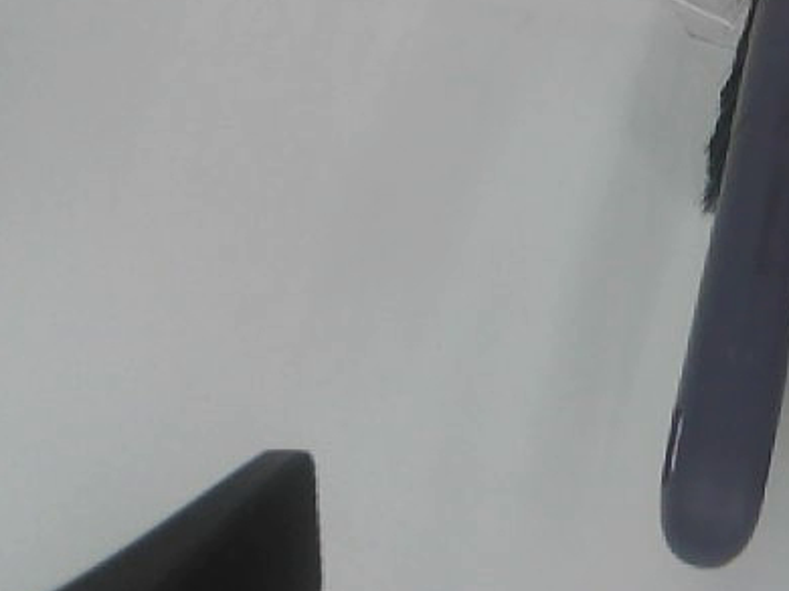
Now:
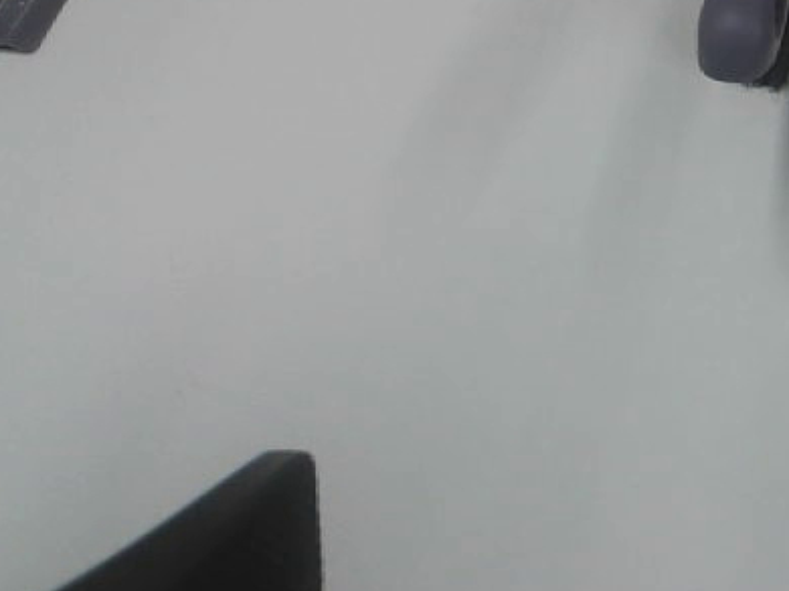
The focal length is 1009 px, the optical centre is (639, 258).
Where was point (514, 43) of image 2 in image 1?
[445, 140]
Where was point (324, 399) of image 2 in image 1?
out of view
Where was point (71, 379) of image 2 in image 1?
out of view
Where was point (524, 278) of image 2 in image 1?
[465, 528]
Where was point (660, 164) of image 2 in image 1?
[622, 353]
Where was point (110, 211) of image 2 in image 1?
out of view
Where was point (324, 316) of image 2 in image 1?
hidden
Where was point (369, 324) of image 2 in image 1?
out of view
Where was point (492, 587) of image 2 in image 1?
out of view
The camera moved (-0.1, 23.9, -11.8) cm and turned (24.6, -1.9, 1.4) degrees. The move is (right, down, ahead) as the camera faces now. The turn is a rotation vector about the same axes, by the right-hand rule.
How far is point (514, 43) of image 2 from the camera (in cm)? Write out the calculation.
In image 1: (445, 140)
Lens distortion: small
Corrected for the turn = (445, 140) rotated by (-24.6, 1.9, -1.4) degrees = (475, 589)
Parallax in y = 589 - 43 = 546 px
Pixels from centre = 589 - 258 = 331 px
Depth = (focal length * move down - pixels from centre * move ahead) / parallax = (1009 * 23.9 - 331 * (-11.8)) / 546 = (24115.1 - (-3905.8)) / 546 = 28020.9 / 546 = 51.3 cm
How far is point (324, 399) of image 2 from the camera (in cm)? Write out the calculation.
In image 1: out of view, so can't triangulate
Depth by eye ~ 38.1 cm
